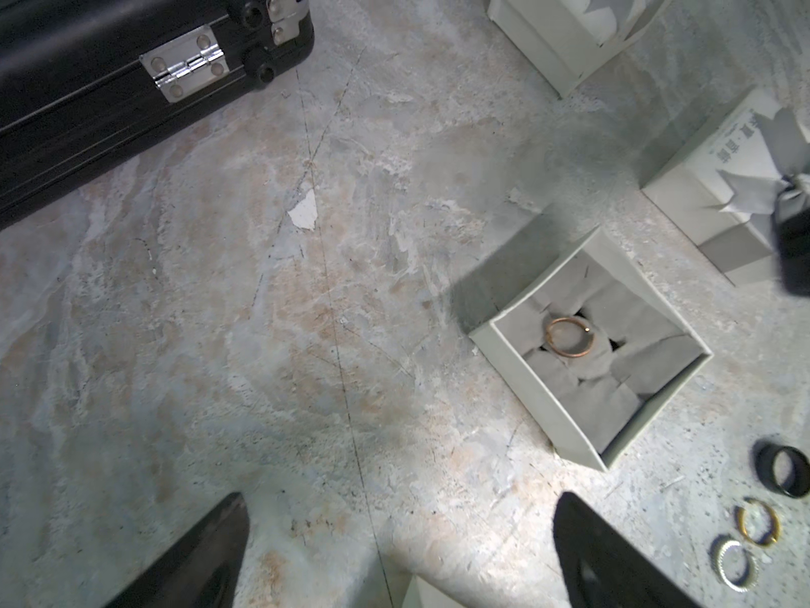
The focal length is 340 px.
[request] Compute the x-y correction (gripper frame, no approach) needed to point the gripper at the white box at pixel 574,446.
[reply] 0.074 meters to the right, 0.027 meters down.
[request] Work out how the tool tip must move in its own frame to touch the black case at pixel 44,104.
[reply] 0.142 meters to the left, 0.095 meters up, 0.093 meters forward.
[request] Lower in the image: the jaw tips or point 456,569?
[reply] Point 456,569.
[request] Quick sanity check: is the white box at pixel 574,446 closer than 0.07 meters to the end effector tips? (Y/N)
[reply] N.
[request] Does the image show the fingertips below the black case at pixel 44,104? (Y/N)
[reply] Y.
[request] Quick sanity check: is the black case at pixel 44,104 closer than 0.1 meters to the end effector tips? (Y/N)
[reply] N.
